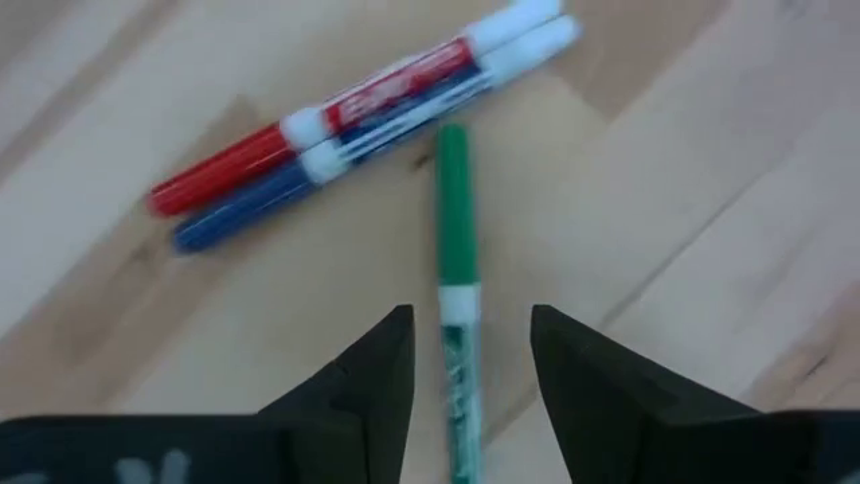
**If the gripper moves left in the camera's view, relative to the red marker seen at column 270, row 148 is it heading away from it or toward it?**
Toward it

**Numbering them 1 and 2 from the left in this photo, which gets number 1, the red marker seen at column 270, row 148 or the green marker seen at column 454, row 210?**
The red marker

